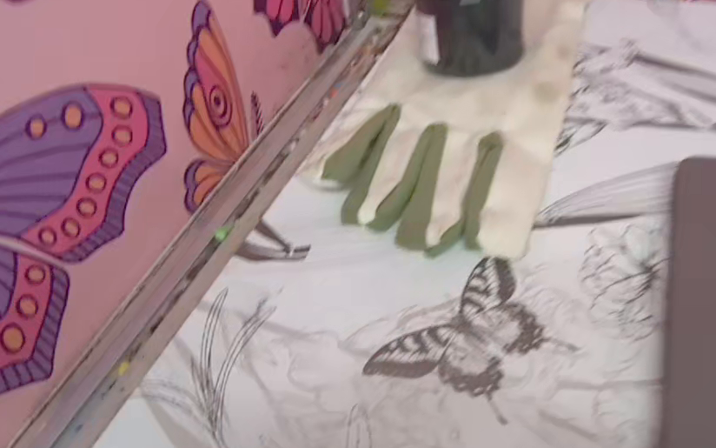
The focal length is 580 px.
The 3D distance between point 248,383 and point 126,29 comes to 20.5 cm.
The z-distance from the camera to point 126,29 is 35.5 cm.
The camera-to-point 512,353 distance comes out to 24.0 cm.
